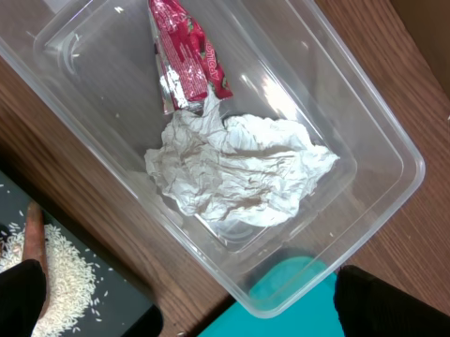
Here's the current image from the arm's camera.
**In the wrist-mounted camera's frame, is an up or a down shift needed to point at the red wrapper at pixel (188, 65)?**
up

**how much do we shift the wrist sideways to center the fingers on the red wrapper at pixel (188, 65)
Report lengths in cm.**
left: 0.3 cm

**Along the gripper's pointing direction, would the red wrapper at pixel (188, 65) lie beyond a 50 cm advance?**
no

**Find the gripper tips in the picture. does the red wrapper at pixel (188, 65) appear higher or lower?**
higher

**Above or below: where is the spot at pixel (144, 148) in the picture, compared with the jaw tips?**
above

